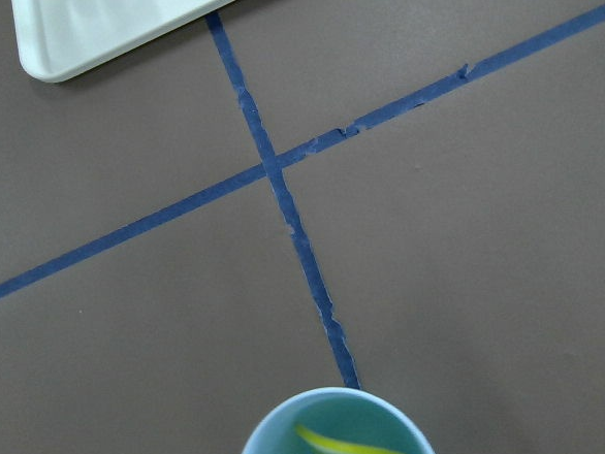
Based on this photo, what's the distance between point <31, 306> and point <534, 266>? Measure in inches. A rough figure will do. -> 12 inches
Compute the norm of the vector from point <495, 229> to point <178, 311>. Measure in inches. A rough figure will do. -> 8 inches
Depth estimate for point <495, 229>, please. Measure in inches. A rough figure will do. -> 10 inches
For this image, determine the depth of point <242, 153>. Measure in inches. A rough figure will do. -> 12 inches
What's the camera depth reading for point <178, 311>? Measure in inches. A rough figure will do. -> 12 inches
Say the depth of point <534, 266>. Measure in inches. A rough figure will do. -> 10 inches
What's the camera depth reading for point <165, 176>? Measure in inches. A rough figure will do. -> 13 inches
